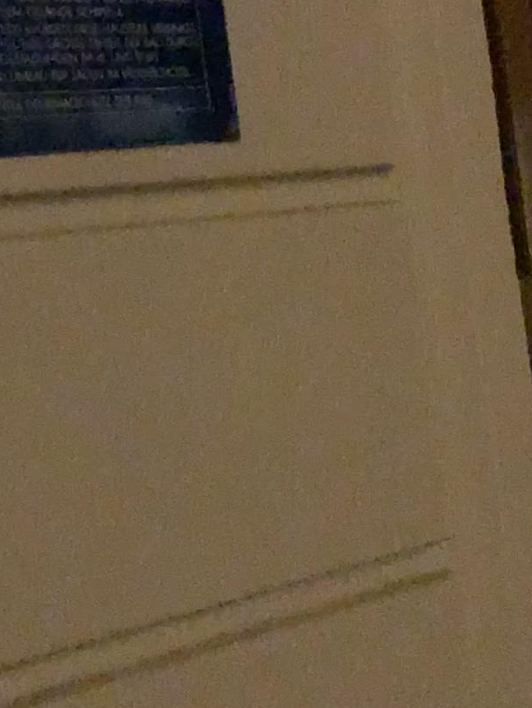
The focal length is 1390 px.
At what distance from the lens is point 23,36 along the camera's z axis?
1.12 meters

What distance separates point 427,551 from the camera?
1365 mm

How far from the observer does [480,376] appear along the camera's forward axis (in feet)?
4.89

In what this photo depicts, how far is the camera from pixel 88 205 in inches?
45.8

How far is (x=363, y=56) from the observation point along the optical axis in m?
1.36

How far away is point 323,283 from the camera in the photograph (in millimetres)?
1306

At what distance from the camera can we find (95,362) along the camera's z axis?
1.15m

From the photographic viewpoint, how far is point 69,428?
3.73 ft

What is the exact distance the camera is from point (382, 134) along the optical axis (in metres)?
1.37
